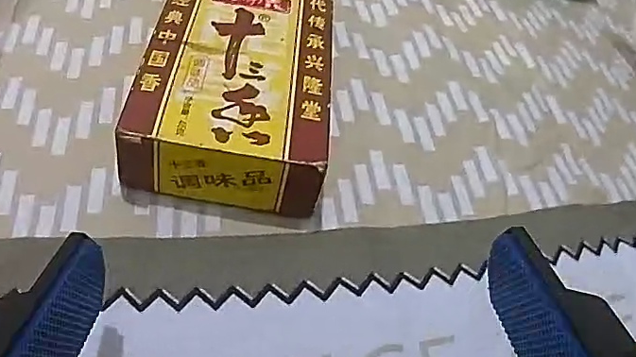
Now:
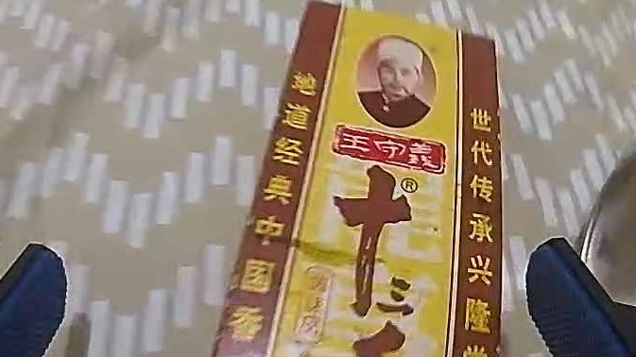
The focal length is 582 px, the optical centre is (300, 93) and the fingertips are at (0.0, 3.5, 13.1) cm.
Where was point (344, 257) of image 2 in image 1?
[217, 50]
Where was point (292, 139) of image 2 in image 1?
out of view
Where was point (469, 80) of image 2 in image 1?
out of view
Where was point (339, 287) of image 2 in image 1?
[213, 65]
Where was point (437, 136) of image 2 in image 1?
out of view
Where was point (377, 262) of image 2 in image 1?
[240, 53]
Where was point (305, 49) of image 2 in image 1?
out of view
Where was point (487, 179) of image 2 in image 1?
[321, 18]
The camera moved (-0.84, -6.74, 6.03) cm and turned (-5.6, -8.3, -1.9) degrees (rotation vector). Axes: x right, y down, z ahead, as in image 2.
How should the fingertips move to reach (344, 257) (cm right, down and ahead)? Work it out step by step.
In image 1: (217, 50)
Lens distortion: small
Without the rotation = (217, 50) rotated by (5.6, 8.3, 1.9) degrees = (304, -9)
Parallax in y = -9 − 257 = -266 px
Pixels from centre = -9 − 93 = -102 px
Depth = (focal length × move down − pixels from centre × move ahead) ÷ parallax = (582 × (-6.74) − (-102) × 6.03) ÷ (-266) = (-3922.68 − (-615.06)) ÷ (-266) = -3307.62 ÷ (-266) = 12.4 cm
Right of the camera = (x − centre x) × depth ÷ focal length = (344 − 300) × 12.4 ÷ 582 = 0.9 cm
Down from the camera = (y − centre y) × depth ÷ focal length = (257 − 93) × 12.4 ÷ 582 = 3.5 cm
From the fingertips = (right, down, depth) − fingertips = (0.9, 3.5, 12.4) − (0.0, 3.5, 13.1) = (0.9, 0.0, -0.7) cm
Between the fingers? yes
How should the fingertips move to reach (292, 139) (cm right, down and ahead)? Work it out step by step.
In image 1: out of view, so can't triangulate
Depth ≈ 14.1 cm
Right of the camera = (x − centre x) × depth ÷ focal length = (292 − 300) × 14.1 ÷ 582 = -0.2 cm
Down from the camera = (y − centre y) × depth ÷ focal length = (139 − 93) × 14.1 ÷ 582 = 1.1 cm
From the fingertips = (right, down, depth) − fingertips = (-0.2, 1.1, 14.1) − (0.0, 3.5, 13.1) = (-0.2, -2.4, 1.0) cm
Between the fingers? no
